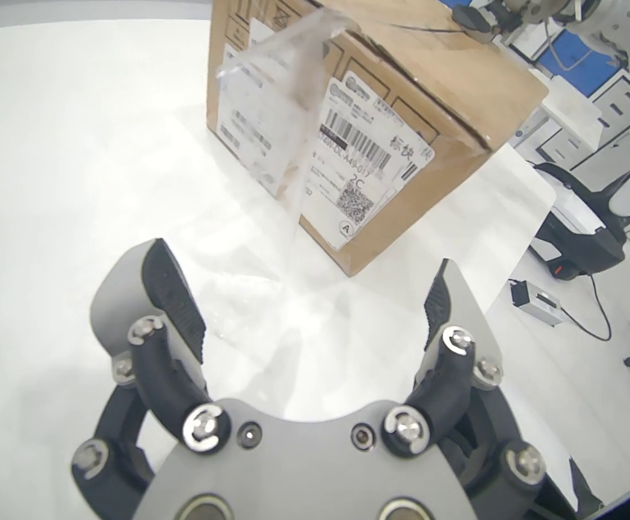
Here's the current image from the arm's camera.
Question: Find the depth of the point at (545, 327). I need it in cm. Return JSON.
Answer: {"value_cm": 136.2}

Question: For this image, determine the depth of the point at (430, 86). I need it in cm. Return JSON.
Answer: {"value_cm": 14.1}

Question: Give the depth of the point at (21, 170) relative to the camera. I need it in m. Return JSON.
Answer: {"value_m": 0.197}

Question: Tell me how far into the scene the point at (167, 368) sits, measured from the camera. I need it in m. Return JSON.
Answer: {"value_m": 0.072}

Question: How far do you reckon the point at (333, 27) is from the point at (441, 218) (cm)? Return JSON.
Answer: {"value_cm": 29.0}

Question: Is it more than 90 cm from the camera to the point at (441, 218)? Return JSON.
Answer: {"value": false}

